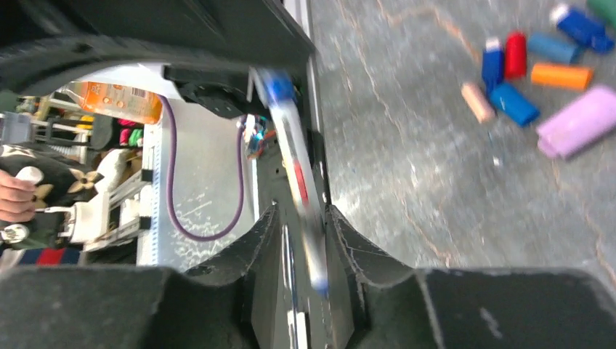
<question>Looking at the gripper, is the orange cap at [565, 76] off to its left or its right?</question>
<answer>right</answer>
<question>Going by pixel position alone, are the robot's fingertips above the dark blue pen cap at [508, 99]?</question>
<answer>no</answer>
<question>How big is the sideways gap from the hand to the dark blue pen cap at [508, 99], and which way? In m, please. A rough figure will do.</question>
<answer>right by 0.14</answer>
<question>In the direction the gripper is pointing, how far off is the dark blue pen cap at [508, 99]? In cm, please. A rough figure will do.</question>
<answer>10</answer>
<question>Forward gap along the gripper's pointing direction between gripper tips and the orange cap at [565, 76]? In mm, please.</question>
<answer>94</answer>
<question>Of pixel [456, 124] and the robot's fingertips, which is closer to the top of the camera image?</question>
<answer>pixel [456, 124]</answer>
